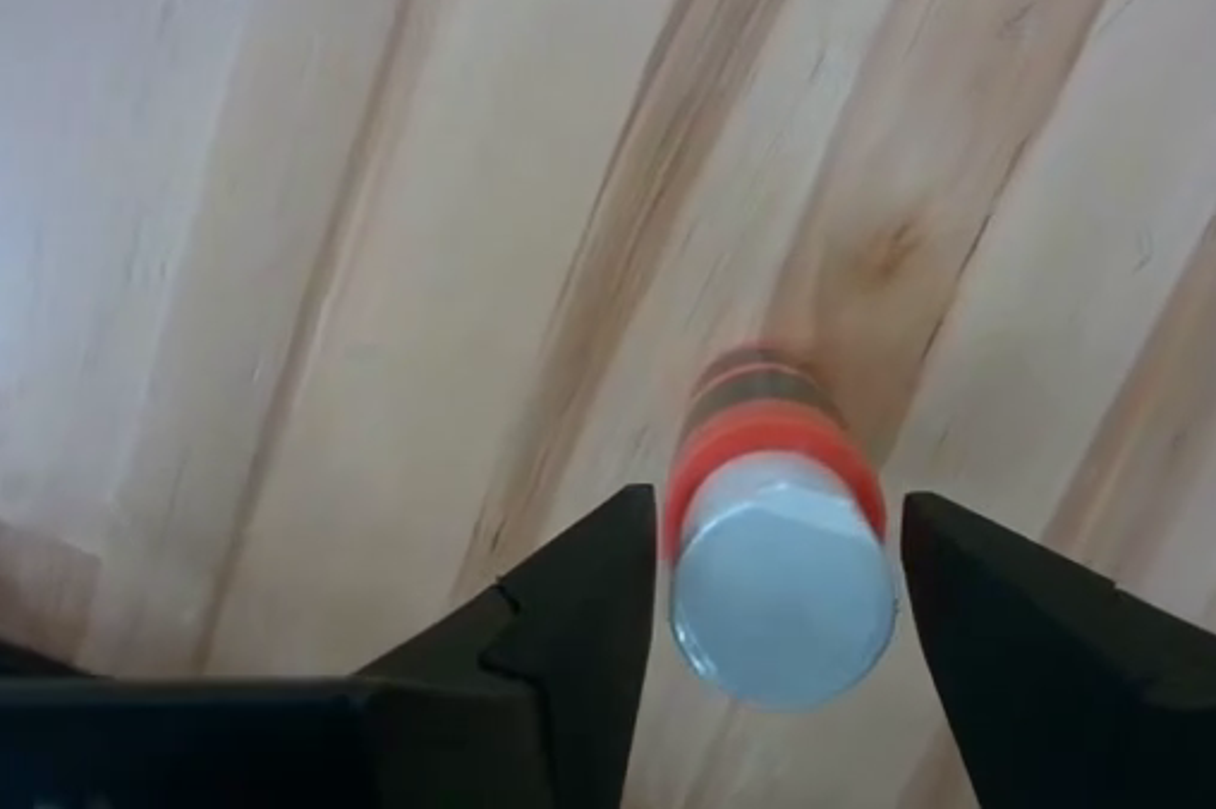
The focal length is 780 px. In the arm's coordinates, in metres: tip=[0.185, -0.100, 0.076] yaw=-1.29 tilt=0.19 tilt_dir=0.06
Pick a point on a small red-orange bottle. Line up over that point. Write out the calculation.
Small red-orange bottle: pixel (776, 575)
Spot straight below the gripper: (782, 520)
Gap right in the image ≈ -0.003 m
Gap up in the image ≈ 0.000 m
Image right, in the arm's axes = (cos(yaw), sin(yaw)) = (cos(-1.29), sin(-1.29)) = (0.277, -0.961)
Image up, in the arm's axes = (-sin(yaw), cos(yaw)) = (0.961, 0.277)
Move = gap right × image right + gap up × image up = -0.003 × (0.277, -0.961) + 0.000 × (0.961, 0.277) = (-0.001, 0.003) m
Goal = tip + move = (0.185, -0.100) + (-0.001, 0.003) = (0.184, -0.097) m
Distance to move = √((-0.001)² + 0.003²) = 0.003 m
Lined up already (within 0.02 m)? 0.003 < 0.02, so yes
